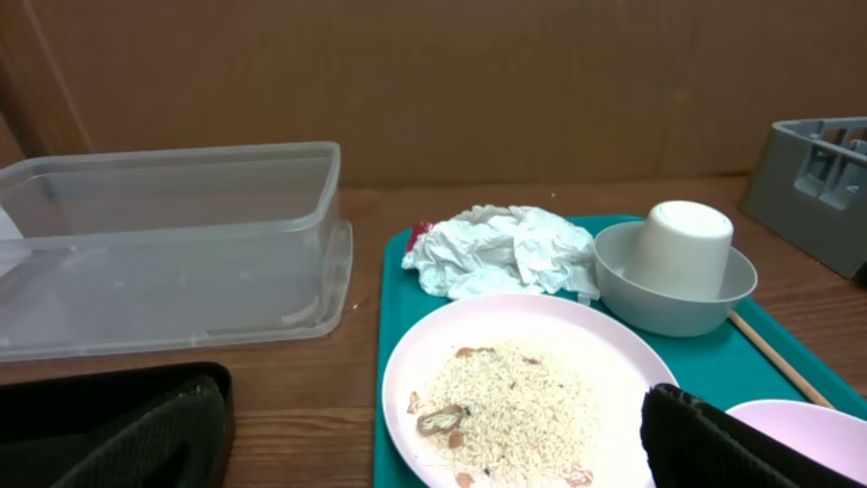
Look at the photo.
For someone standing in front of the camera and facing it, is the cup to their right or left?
Left
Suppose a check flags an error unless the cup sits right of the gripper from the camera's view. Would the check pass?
Yes
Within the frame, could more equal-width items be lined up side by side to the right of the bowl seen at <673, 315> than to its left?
No
